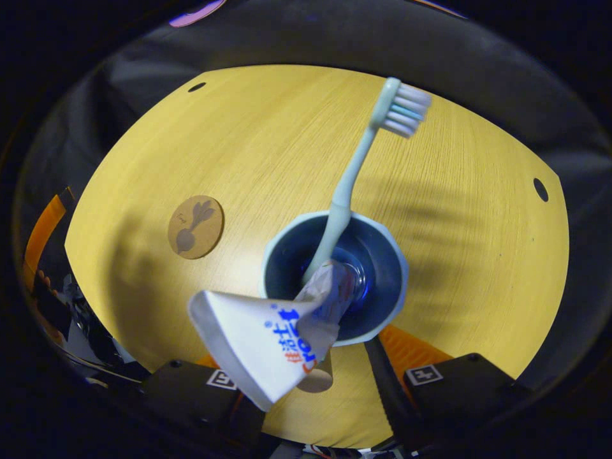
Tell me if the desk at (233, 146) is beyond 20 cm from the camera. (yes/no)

Yes

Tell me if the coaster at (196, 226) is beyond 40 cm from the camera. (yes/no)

No

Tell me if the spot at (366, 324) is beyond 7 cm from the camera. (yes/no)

Yes

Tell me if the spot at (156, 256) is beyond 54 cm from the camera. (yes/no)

No

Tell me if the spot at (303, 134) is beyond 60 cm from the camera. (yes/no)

No

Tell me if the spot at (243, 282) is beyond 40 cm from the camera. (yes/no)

No

